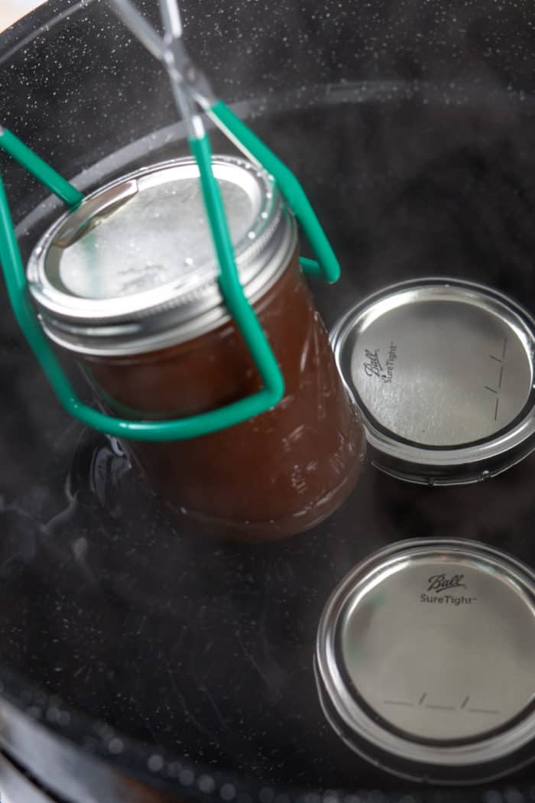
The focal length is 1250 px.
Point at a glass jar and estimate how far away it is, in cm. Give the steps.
Position in the image: (198, 349)
Edge pixels: (108, 186), (310, 526)
Apparent size = sqrt((310 - 108)^2 + (526 - 186)^2) = 395 px
Physical size ≈ 13.6 cm
Depth = focal length * physical size / apparent size = 1250 * 13.6 / 395 = 43.0 cm
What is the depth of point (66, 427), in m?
0.584
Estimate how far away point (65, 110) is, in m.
0.563
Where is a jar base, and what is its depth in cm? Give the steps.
Position in the image: (270, 526)
Edge pixels: (194, 532), (353, 489)
Apparent size = sqrt((353 - 194)^2 + (532 - 489)^2) = 165 px
Physical size ≈ 6.5 cm
Depth = focal length * physical size / apparent size = 1250 * 6.5 / 165 = 49.2 cm
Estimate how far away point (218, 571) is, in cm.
52.7
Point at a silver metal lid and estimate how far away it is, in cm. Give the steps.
Position in the image: (155, 258)
Edge pixels: (39, 308), (282, 203)
Apparent size = sqrt((282 - 39)^2 + (308 - 203)^2) = 265 px
Physical size ≈ 8.8 cm
Depth = focal length * physical size / apparent size = 1250 * 8.8 / 265 = 41.5 cm
